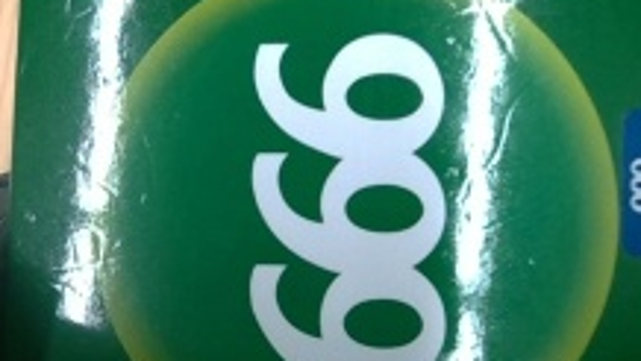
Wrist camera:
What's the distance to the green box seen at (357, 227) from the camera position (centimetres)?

approximately 6.8 cm

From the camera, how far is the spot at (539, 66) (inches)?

approximately 2.7 in

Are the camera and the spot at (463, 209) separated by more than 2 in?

yep

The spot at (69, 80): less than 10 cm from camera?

yep

